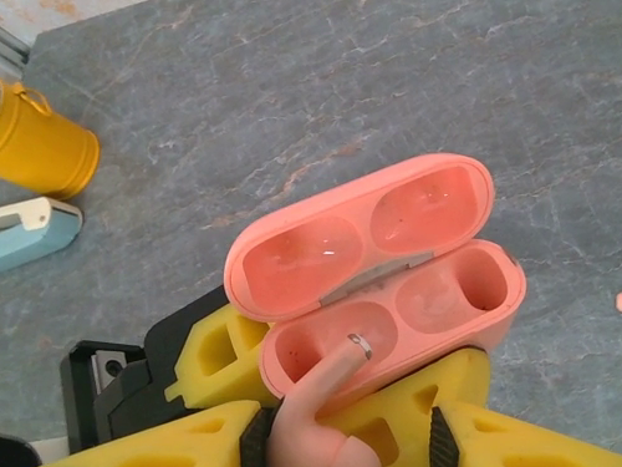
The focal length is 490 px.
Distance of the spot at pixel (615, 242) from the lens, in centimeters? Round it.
Around 31 cm.
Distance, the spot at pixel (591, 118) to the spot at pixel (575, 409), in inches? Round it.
About 8 in.
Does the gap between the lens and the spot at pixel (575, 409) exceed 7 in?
Yes.
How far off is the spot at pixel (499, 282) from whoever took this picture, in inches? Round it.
The depth is 4 in.
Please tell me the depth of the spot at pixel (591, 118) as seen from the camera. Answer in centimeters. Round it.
Around 34 cm.
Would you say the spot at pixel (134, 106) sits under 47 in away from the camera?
Yes.
